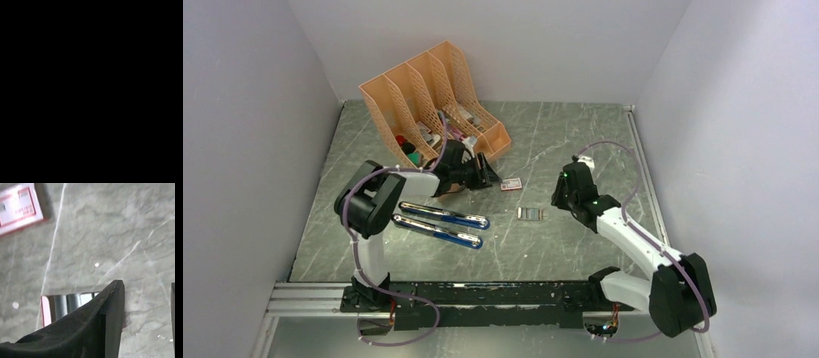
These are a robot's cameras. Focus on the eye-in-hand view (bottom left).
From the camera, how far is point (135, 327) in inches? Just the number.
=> 10.0
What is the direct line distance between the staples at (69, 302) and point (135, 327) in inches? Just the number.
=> 2.6
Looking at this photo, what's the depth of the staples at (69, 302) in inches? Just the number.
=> 11.0
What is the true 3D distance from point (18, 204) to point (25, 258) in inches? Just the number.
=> 2.1
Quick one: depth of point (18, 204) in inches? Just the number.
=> 11.3
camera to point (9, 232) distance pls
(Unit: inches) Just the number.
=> 11.8
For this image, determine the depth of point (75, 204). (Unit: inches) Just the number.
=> 10.7
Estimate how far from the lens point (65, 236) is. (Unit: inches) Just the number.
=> 11.0
